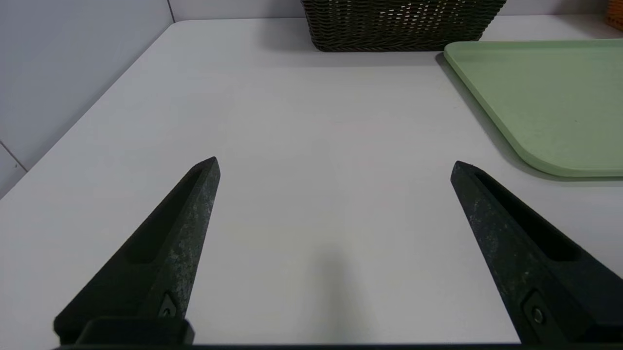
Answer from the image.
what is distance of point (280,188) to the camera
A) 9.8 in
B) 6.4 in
A) 9.8 in
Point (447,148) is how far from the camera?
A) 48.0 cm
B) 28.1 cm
B) 28.1 cm
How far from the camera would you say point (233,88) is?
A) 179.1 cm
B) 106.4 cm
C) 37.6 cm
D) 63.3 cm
C) 37.6 cm
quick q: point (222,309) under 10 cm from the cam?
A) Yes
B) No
B) No
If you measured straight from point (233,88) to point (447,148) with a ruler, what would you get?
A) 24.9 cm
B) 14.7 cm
A) 24.9 cm
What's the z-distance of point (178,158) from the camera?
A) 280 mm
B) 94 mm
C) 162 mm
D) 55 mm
A) 280 mm
